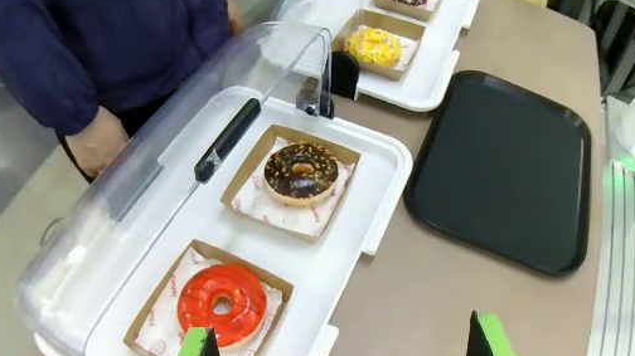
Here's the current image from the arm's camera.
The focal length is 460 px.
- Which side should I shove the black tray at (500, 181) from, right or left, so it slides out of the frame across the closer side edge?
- left
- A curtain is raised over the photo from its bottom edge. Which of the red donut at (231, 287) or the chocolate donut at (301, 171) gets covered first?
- the red donut
